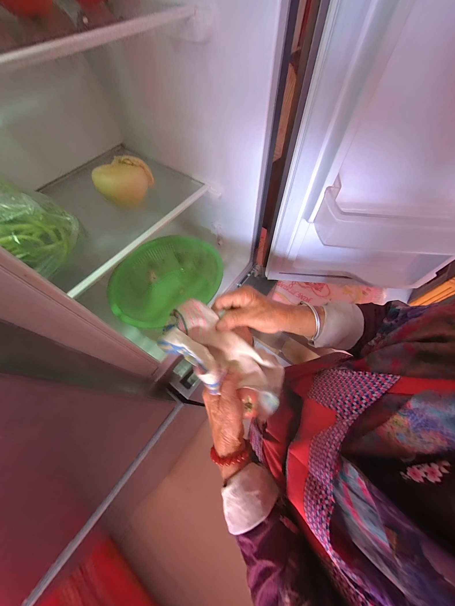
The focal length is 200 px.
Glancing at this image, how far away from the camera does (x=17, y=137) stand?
344 mm

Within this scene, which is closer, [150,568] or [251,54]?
[251,54]

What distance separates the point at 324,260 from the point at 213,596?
4.444ft

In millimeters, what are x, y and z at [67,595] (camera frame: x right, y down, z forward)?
(-432, 790, 551)

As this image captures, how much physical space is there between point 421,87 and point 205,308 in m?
0.349

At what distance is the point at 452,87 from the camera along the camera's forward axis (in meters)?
0.219

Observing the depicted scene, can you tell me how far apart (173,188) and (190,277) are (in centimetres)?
19.9

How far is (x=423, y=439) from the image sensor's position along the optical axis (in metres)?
0.141

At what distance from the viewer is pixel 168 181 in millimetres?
452

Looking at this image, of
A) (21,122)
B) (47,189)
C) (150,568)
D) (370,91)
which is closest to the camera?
(370,91)

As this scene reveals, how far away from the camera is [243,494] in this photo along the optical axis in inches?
9.78

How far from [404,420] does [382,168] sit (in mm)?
346

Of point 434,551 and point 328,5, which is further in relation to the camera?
point 328,5

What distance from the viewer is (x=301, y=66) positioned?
0.225 metres

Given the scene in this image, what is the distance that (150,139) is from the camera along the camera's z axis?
414 millimetres

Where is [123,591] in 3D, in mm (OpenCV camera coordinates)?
(-339, 943, 668)

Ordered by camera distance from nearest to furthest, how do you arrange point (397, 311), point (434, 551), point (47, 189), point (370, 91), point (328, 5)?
point (434, 551)
point (328, 5)
point (370, 91)
point (397, 311)
point (47, 189)

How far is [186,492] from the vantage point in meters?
1.011

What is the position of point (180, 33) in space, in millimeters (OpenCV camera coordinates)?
(-55, -316, 239)

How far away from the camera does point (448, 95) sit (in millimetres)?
226

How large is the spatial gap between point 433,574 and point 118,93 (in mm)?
660

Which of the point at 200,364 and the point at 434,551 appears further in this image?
the point at 200,364

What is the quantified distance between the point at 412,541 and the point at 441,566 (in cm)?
1.2
